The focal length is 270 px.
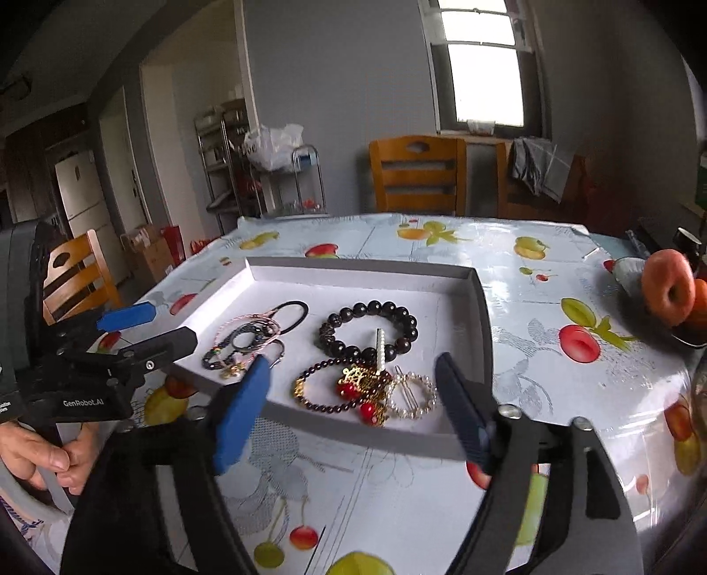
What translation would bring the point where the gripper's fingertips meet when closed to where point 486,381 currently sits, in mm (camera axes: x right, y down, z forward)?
(89, 24, 27)

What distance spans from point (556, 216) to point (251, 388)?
1.155 m

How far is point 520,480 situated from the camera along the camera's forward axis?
0.040 m

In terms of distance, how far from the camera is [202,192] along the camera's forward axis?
216.3cm

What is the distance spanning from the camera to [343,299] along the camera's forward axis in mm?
301

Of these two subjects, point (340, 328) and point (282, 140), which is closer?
point (340, 328)

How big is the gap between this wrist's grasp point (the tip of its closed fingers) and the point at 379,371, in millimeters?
72

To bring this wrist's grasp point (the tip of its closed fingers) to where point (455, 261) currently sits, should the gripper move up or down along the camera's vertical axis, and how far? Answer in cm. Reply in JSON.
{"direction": "up", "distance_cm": 7.6}

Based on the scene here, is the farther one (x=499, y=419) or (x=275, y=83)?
(x=275, y=83)

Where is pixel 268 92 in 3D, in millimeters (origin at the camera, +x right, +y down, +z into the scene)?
(-422, -1027, 1097)

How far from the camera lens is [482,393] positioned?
0.077 meters

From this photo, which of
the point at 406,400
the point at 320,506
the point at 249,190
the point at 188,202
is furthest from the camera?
the point at 249,190

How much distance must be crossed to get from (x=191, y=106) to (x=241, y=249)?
236.6cm

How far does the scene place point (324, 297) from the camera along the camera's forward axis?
0.310 meters

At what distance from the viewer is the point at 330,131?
113.1 cm

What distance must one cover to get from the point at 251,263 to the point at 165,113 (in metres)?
2.300

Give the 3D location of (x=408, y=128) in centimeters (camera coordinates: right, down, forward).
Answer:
(26.2, -71.7, 103.7)

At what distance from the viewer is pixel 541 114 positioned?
31.86 inches

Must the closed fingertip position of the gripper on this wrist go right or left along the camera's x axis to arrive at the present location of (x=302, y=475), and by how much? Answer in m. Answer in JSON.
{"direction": "left", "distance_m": 0.031}

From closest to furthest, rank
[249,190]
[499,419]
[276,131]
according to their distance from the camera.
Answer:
[499,419] < [276,131] < [249,190]

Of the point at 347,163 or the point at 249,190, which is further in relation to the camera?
the point at 249,190

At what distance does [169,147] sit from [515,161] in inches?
94.58

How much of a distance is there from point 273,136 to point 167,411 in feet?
3.703

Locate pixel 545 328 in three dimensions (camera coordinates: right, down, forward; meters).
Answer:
(0.195, 0.038, 0.220)

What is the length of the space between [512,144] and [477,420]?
110.6 cm

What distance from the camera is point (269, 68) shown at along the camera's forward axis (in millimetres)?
1013

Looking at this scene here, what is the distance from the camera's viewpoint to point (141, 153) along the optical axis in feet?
5.165
